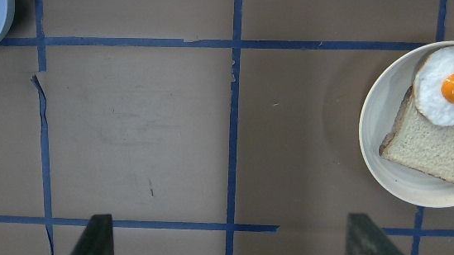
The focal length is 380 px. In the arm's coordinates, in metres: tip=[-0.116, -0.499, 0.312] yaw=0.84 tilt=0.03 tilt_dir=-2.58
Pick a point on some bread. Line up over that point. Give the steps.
Bread: at (422, 146)
Spot straight below the gripper: (216, 105)
Offset right in the picture: about 0.244 m
Offset up in the picture: about -0.051 m
Picture right, in the arm's axes = (cos(yaw), sin(yaw)) = (cos(0.84), sin(0.84)) = (0.667, 0.745)
Picture up, in the arm's axes = (-sin(yaw), cos(yaw)) = (-0.745, 0.667)
Move = offset right * picture right + offset up * picture up = 0.244 * (0.667, 0.745) + (-0.051) * (-0.745, 0.667) = (0.201, 0.148) m
Goal = tip + move = (-0.116, -0.499) + (0.201, 0.148) = (0.085, -0.351) m
Distance to move = sqrt(0.201^2 + 0.148^2) = 0.250 m
Lined up before moving (within 0.02 m)? 0.250 >= 0.02, so no
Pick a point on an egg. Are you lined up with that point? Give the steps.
Egg: at (436, 84)
Spot straight below the gripper: (216, 105)
Offset right in the picture: about 0.250 m
Offset up in the picture: about 0.025 m
Picture right, in the arm's axes = (cos(yaw), sin(yaw)) = (cos(0.84), sin(0.84)) = (0.667, 0.745)
Picture up, in the arm's axes = (-sin(yaw), cos(yaw)) = (-0.745, 0.667)
Move = offset right * picture right + offset up * picture up = 0.250 * (0.667, 0.745) + 0.025 * (-0.745, 0.667) = (0.148, 0.203) m
Goal = tip + move = (-0.116, -0.499) + (0.148, 0.203) = (0.032, -0.296) m
Distance to move = sqrt(0.148^2 + 0.203^2) = 0.251 m
Lined up (within 0.02 m)? 0.251 >= 0.02, so no
